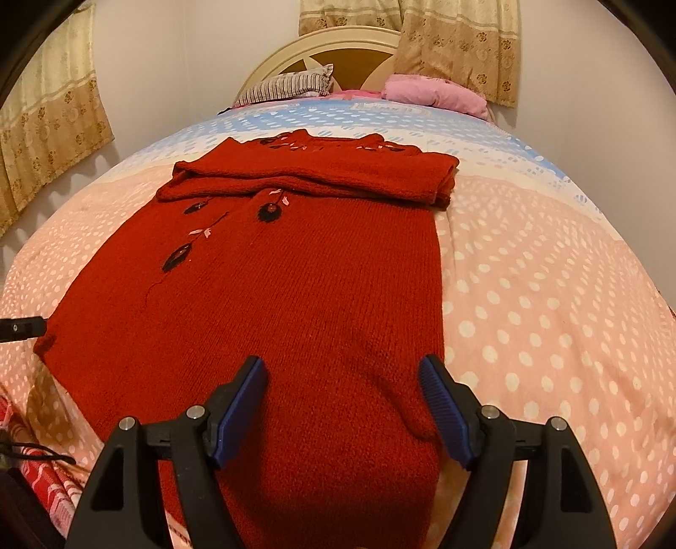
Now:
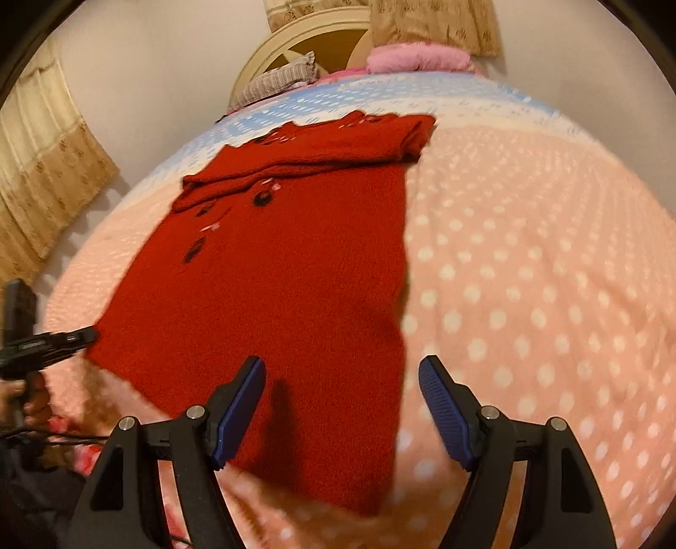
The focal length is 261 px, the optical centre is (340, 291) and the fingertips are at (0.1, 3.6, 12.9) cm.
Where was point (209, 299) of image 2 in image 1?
[195, 314]
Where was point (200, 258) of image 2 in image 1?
[185, 268]
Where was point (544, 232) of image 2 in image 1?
[570, 313]
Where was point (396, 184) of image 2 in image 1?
[425, 230]
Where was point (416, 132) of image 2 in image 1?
[449, 177]
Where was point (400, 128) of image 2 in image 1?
[434, 168]
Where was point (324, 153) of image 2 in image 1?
[347, 176]
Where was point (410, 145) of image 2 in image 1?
[443, 189]
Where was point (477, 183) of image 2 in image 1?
[507, 247]
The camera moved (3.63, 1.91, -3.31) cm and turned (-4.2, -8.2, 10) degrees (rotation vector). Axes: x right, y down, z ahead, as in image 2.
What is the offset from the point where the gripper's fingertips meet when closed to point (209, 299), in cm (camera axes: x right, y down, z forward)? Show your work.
In image 1: (195, 314)
Lens distortion: significant, but it mostly cancels in the depth
With the camera's turn undone = (195, 314) rotated by (4.2, 8.2, -10) degrees = (245, 314)
Disparity in x = 245 - 209 = 36 px
Pixels from centre = 245 - 340 = -95 px
Depth = (focal length * move right - pixels from centre * move ahead) / disparity = (261 * 3.63 - (-95) * (-3.31)) / 36 = (947.43 - 314.45) / 36 = 632.98 / 36 = 17.6 cm
Right of the camera: about -9.7 cm
Down from the camera: about 0.6 cm
From the fingertips = (right, down, depth) - fingertips = (-9.7, 0.6, 17.6) - (0.1, 3.6, 12.9) = (-9.8, -3.0, 4.7) cm
Between the fingers? no
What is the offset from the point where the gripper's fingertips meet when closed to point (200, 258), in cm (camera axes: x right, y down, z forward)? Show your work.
In image 1: (185, 268)
Lens distortion: significant, but it mostly cancels in the depth
With the camera's turn undone = (185, 268) rotated by (4.2, 8.2, -10) degrees = (228, 273)
Disparity in x = 228 - 200 = 28 px
Pixels from centre = 228 - 340 = -112 px
Depth = (focal length * move right - pixels from centre * move ahead) / disparity = (261 * 3.63 - (-112) * (-3.31)) / 28 = (947.43 - 370.72) / 28 = 576.71 / 28 = 20.6 cm
Right of the camera: about -12.4 cm
Down from the camera: about -2.9 cm
From the fingertips = (right, down, depth) - fingertips = (-12.4, -2.9, 20.6) - (0.1, 3.6, 12.9) = (-12.5, -6.5, 7.7) cm
Between the fingers? no
